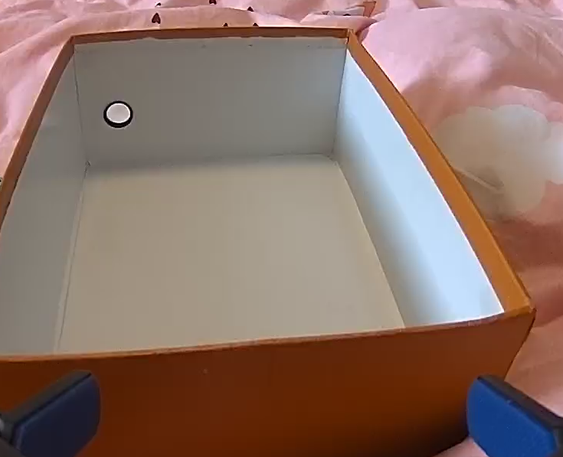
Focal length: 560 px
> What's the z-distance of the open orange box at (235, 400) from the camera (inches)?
That's 7.9 inches.
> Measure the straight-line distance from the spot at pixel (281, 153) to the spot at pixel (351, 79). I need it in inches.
Somewhere around 3.8 inches.
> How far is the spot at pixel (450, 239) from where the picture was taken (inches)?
The spot at pixel (450, 239) sits about 10.7 inches away.
